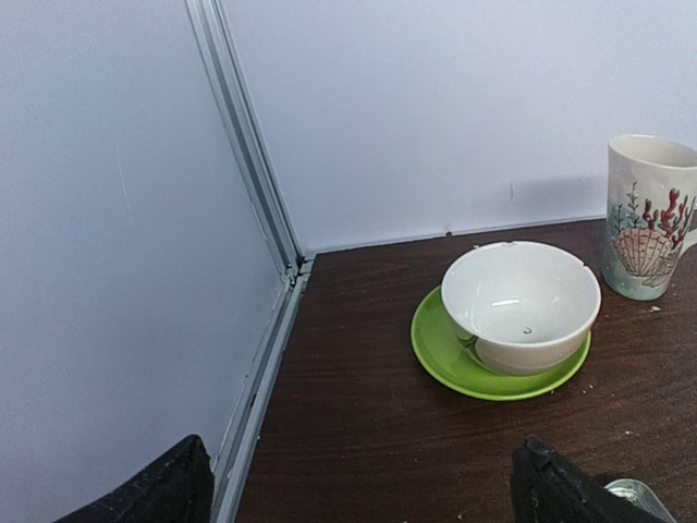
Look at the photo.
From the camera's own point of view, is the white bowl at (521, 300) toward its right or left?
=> right
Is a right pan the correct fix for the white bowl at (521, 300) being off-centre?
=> yes
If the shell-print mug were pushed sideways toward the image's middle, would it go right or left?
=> left
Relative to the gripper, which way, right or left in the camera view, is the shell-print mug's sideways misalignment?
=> right
